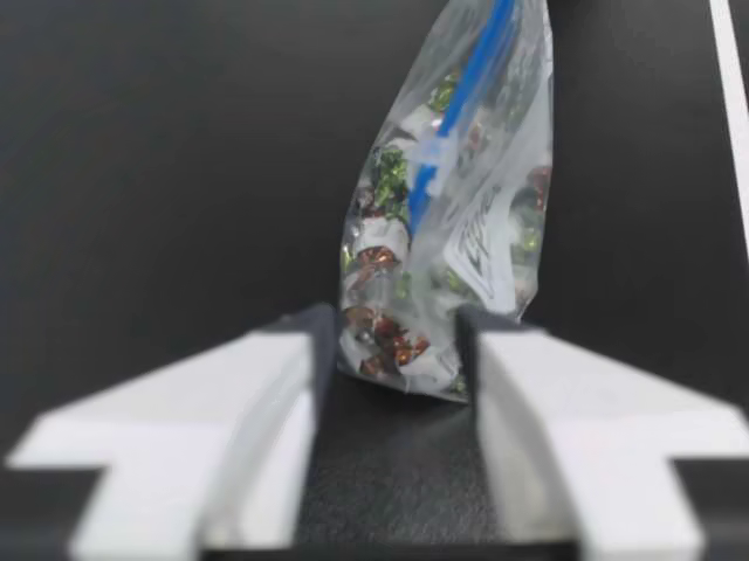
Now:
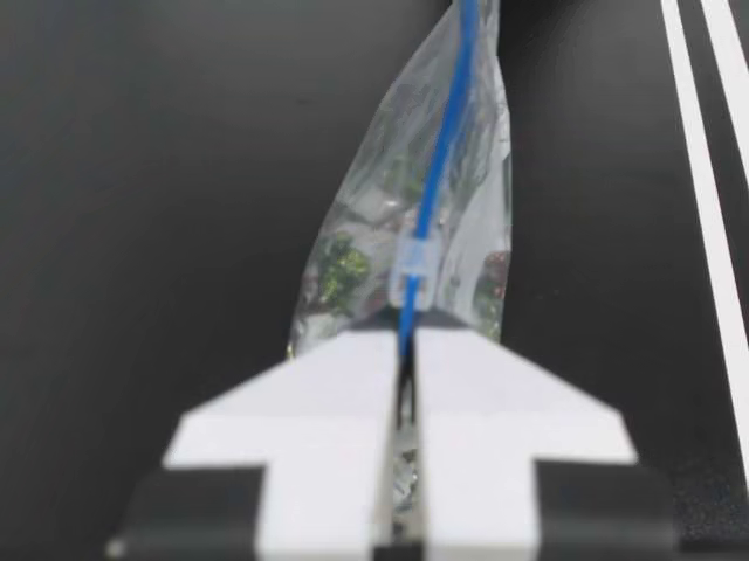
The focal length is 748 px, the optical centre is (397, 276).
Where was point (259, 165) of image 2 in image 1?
[314, 91]
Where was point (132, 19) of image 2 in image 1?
out of view
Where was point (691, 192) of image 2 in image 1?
[725, 122]
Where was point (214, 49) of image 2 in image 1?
out of view
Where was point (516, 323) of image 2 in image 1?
[557, 238]
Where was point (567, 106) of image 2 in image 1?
[606, 41]
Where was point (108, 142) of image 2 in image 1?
[173, 67]
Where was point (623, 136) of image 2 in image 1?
[660, 69]
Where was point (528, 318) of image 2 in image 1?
[568, 233]
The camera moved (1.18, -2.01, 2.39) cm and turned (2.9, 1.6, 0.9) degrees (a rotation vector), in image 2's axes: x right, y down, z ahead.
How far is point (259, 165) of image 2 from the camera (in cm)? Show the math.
Same point in image 1: (314, 91)
Lens distortion: small
Corrected for the turn = (314, 91) rotated by (-2.9, -1.6, -0.9) degrees = (291, 132)
Parallax in y = 132 - 165 = -33 px
Pixels from centre = 132 - 276 = -144 px
Depth = (focal length * move down - pixels from centre * move ahead) / parallax = (748 * (-2.01) - (-144) * 2.39) / (-33) = (-1503.48 - (-344.16)) / (-33) = -1159.32 / (-33) = 35.1 cm
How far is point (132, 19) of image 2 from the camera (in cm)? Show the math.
Same point in image 1: out of view, so can't triangulate
Depth ≈ 41.1 cm
